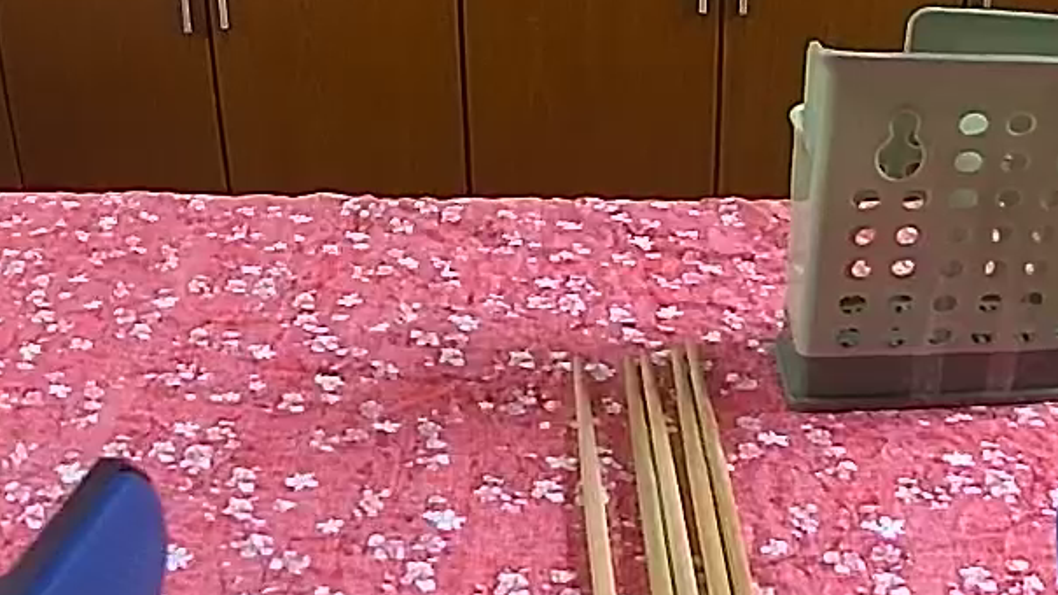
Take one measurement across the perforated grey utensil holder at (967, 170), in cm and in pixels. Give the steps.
True size ~ 15.6 cm
Edges: (957, 401), (983, 9)
Size in the image = sqrt((983 - 957)**2 + (401 - 9)**2) = 393 px
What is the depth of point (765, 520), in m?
0.348
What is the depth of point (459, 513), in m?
0.350
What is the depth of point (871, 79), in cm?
35.5
